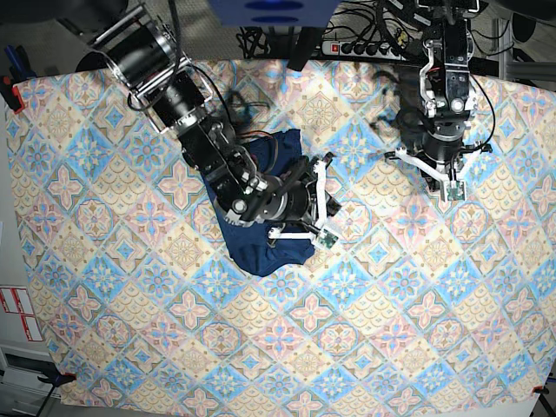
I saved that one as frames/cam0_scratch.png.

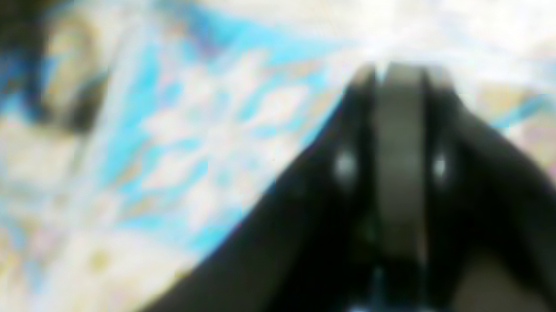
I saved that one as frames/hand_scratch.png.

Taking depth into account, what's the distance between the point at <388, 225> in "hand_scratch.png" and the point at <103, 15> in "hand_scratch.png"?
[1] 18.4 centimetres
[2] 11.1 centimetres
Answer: [1]
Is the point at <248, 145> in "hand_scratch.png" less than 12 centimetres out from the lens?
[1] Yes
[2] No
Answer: [2]
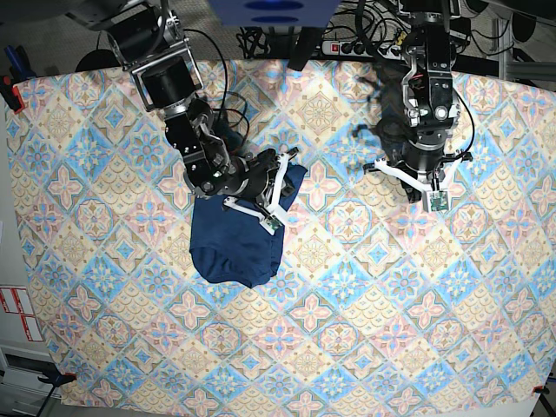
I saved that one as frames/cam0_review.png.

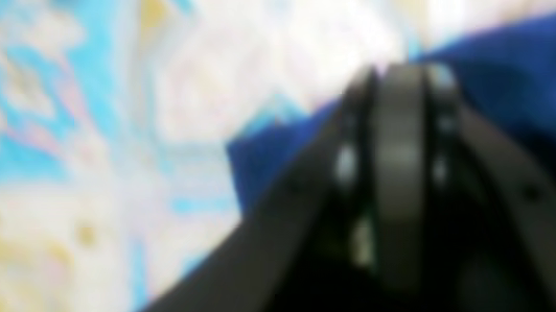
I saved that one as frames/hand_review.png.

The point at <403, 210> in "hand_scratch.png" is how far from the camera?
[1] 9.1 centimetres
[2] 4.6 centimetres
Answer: [1]
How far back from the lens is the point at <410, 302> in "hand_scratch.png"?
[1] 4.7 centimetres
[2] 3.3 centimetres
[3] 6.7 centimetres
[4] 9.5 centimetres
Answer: [4]
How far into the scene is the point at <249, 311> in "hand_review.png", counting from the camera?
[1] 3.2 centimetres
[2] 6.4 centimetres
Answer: [2]
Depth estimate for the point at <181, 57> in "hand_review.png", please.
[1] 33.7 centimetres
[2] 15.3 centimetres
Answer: [2]
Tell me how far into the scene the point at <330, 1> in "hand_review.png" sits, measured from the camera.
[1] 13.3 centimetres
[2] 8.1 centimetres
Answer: [1]
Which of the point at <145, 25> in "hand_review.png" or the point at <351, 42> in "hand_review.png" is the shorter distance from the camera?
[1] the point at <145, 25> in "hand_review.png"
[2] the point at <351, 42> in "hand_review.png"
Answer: [2]
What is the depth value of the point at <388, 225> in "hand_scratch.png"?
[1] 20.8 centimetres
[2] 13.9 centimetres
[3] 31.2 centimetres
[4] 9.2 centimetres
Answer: [4]
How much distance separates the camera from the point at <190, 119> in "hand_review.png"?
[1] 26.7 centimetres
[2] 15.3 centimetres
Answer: [2]
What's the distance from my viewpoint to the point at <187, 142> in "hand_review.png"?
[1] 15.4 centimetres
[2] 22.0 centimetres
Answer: [1]
